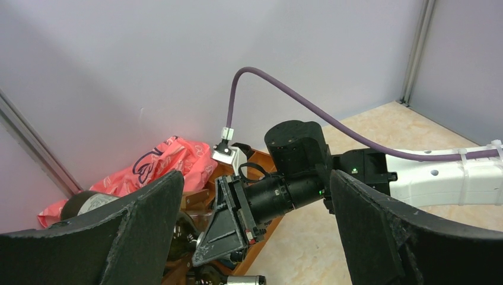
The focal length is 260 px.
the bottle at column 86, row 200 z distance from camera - 15.6 in
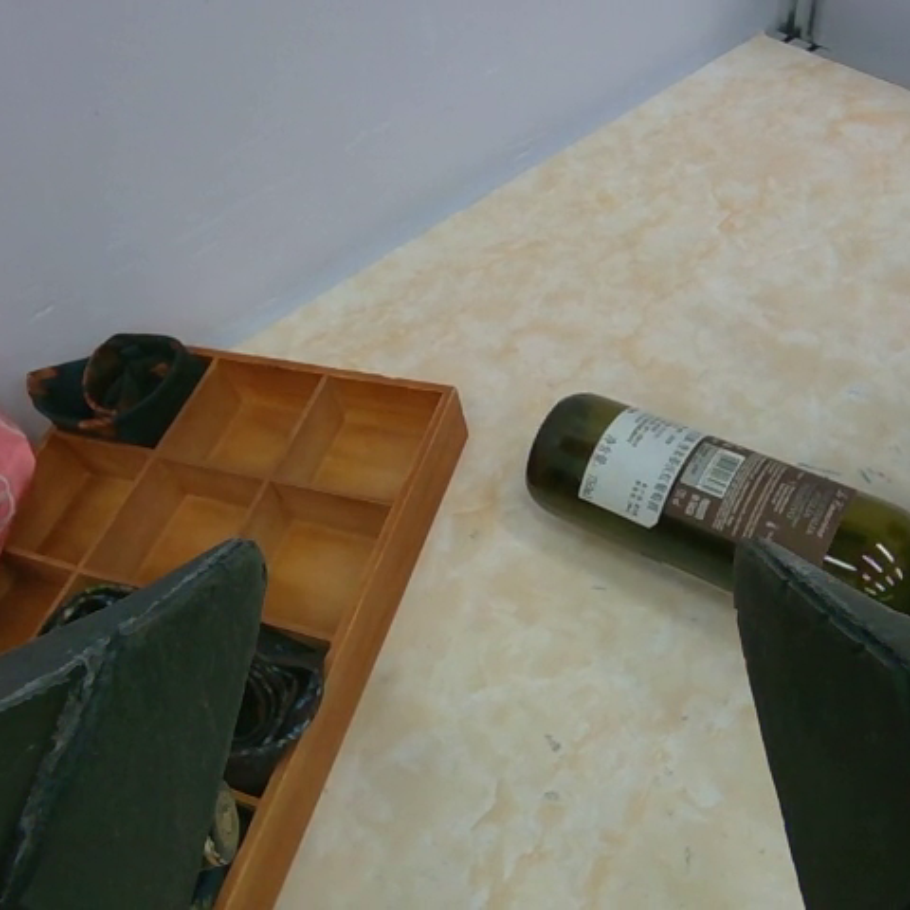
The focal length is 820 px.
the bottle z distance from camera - 16.5 in
